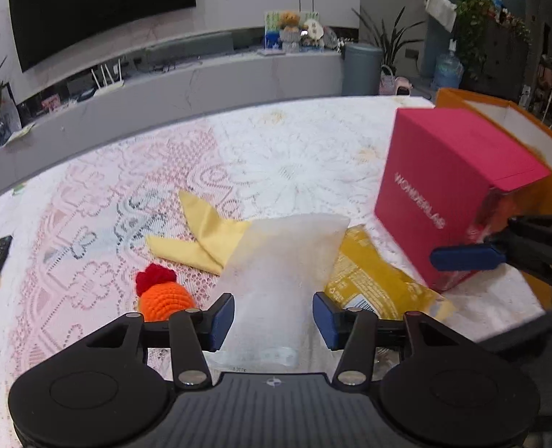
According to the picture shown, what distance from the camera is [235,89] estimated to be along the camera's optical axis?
4.752 feet

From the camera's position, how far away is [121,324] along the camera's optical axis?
0.258ft

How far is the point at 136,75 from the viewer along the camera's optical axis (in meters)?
1.330

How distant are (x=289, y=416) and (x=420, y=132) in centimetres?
19.8

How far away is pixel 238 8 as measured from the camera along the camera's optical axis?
4.194 feet

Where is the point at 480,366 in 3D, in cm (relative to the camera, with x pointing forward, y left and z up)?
(4.9, -5.5, -3.7)

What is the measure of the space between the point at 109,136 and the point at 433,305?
5.621 feet

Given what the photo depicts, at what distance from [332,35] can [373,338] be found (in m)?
1.992

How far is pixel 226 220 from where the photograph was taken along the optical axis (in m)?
0.259

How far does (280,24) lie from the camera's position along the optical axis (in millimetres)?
1392

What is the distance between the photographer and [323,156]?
35.1cm

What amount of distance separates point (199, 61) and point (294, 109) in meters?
1.309

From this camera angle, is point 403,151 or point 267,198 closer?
point 403,151

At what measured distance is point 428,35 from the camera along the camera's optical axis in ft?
5.364

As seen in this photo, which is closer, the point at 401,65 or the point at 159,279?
the point at 159,279

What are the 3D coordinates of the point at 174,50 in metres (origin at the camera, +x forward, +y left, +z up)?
(1.383, 0.637, 1.110)

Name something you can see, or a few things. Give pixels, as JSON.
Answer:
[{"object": "orange bin", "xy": [491, 104]}]

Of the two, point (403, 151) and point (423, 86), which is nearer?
point (403, 151)
